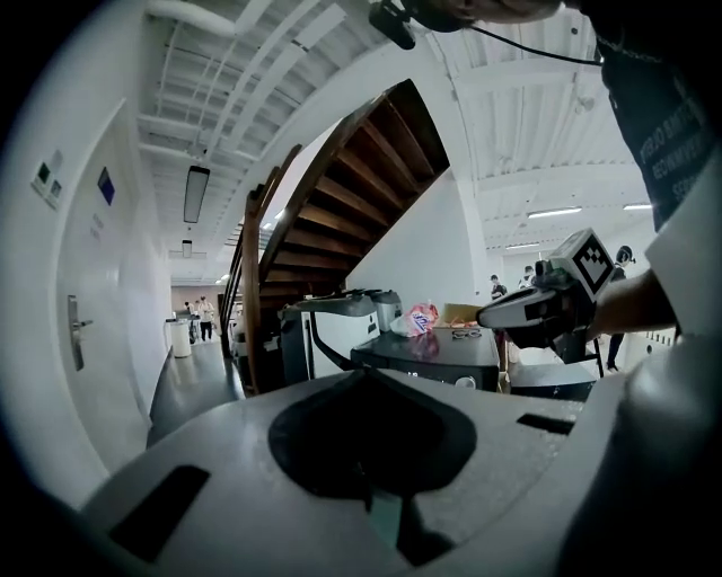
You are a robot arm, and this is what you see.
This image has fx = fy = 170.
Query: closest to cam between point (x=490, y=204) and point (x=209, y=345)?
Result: point (x=490, y=204)
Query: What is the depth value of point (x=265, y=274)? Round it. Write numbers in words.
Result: one hundred sixty-three centimetres
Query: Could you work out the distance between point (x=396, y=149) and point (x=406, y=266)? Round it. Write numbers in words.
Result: one hundred twenty-nine centimetres
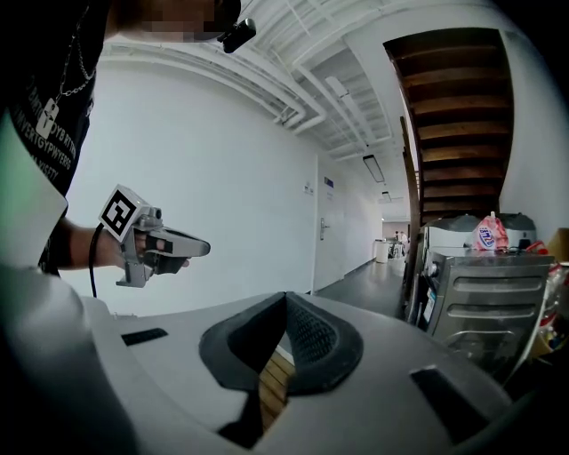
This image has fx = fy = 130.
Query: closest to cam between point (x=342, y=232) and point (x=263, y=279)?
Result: point (x=263, y=279)
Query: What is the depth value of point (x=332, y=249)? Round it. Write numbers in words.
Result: two hundred twenty-three centimetres
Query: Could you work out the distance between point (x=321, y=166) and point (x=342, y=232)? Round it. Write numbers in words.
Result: one hundred thirty-one centimetres
